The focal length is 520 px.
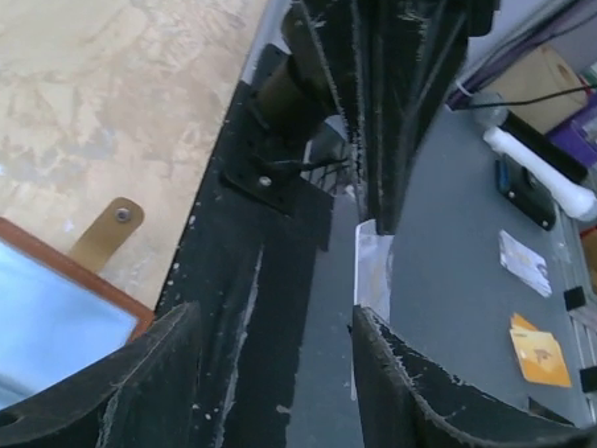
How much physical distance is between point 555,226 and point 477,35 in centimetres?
66.0

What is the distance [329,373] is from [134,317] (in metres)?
0.162

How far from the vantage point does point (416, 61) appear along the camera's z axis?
0.486ft

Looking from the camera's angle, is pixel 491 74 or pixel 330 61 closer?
pixel 330 61

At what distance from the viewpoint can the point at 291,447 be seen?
34.4cm

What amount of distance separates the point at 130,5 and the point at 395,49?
1.269 feet

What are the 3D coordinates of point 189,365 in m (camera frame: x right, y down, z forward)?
(-0.026, 0.034, 0.124)

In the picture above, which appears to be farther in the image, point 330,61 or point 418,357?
point 330,61

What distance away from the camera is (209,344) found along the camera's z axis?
34.8 cm

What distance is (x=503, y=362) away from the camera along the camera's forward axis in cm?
52.9

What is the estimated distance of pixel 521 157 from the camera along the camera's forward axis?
0.749 metres

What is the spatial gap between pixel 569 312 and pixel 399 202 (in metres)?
0.595

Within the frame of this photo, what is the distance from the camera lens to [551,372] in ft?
1.842

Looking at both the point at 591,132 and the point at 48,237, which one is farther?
the point at 591,132

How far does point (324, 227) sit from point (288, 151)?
3.05 inches

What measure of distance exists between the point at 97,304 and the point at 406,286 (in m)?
0.297

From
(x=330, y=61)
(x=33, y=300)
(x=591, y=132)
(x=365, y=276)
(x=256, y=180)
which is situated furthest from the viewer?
(x=591, y=132)

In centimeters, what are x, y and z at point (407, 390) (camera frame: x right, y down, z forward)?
(1.8, 2.7, 8.4)

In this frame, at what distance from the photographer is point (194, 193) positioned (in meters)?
0.405

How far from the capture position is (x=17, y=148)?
1.096 ft

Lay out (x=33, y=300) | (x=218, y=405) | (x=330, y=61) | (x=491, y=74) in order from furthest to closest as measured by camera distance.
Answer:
(x=491, y=74) > (x=218, y=405) > (x=33, y=300) > (x=330, y=61)

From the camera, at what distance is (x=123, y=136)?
38.9cm

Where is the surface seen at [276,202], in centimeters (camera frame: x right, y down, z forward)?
(-1.8, -1.8, 44.0)
